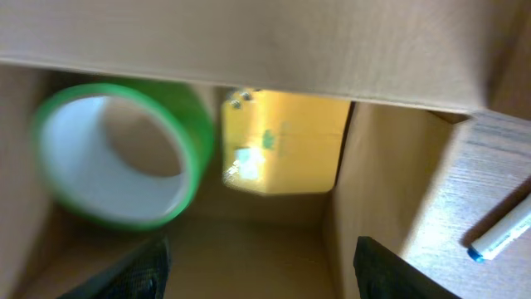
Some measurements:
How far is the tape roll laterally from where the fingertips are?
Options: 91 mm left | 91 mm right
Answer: 91 mm left
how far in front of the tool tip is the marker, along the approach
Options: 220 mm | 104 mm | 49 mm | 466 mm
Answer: 104 mm
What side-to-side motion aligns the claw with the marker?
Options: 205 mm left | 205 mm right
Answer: 205 mm right
